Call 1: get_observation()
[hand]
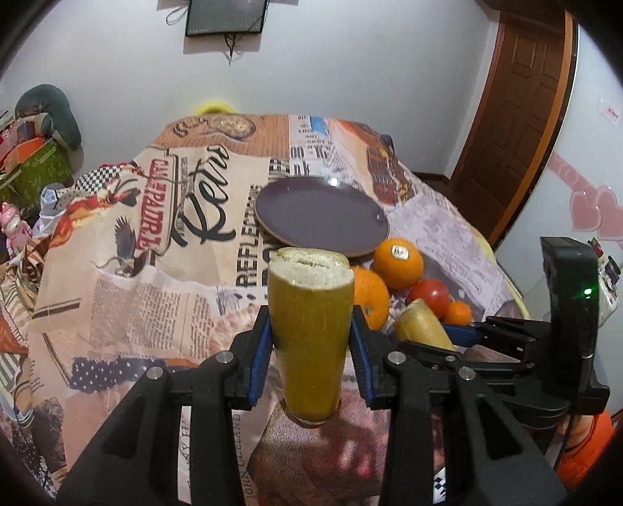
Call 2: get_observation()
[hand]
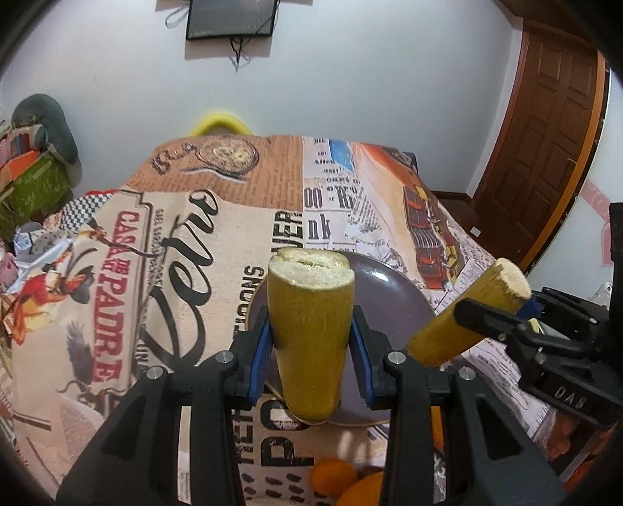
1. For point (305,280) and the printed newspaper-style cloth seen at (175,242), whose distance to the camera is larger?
The printed newspaper-style cloth seen at (175,242) lies farther out.
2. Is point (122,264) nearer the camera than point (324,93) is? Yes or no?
Yes
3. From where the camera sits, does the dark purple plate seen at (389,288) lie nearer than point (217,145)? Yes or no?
Yes
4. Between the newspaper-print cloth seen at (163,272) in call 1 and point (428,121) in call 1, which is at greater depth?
It's point (428,121) in call 1.
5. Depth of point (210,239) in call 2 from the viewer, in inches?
11.4 inches.
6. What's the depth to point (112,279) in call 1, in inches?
It's about 8.3 inches away.
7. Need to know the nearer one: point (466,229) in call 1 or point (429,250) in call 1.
Point (429,250) in call 1, it seems.
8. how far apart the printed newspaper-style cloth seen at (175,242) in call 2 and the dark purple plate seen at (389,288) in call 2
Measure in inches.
It's about 10.2 inches.
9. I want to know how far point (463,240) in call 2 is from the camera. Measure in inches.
Approximately 15.3 inches.
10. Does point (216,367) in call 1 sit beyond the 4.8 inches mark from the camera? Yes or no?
No
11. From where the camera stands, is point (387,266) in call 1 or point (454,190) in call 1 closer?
Point (387,266) in call 1.
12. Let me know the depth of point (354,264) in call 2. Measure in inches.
It's 11.0 inches away.
